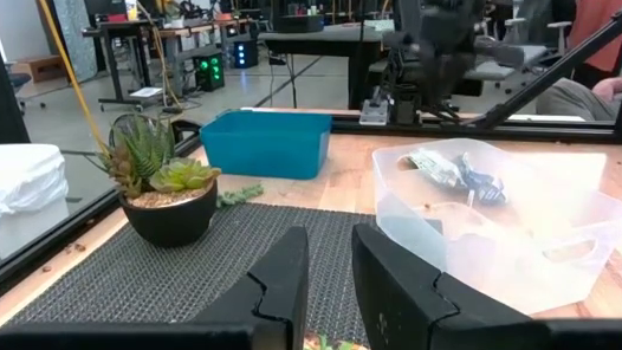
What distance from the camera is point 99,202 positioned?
468 mm

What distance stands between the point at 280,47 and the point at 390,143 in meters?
0.752

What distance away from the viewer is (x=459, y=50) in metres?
0.494

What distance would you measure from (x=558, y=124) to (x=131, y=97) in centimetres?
412.7

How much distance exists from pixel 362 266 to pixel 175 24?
177.18 inches

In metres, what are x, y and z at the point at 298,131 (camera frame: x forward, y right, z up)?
(0.641, -0.022, 0.072)

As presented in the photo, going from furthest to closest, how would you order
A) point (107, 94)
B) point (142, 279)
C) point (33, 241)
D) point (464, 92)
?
point (107, 94)
point (464, 92)
point (33, 241)
point (142, 279)

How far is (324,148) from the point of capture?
0.578 m

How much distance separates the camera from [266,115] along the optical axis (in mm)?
645

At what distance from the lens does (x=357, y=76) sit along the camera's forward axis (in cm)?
114.9

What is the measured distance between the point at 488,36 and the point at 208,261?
0.461 meters

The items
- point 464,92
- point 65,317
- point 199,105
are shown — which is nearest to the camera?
point 65,317

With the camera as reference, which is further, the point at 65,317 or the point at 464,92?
the point at 464,92

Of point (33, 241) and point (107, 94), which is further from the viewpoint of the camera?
point (107, 94)

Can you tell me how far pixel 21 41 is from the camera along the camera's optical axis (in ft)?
14.001

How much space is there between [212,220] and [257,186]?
0.096 m

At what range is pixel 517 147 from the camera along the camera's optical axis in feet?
2.176

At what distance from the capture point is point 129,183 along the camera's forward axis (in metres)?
0.383

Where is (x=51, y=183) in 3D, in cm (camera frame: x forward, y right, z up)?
(132.8, -94.0, -3.2)

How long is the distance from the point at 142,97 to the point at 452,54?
410.7cm

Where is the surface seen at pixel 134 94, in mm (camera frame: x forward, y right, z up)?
(4056, -1931, 885)

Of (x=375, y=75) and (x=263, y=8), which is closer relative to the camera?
(x=375, y=75)

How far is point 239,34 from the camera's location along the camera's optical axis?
4.774 meters
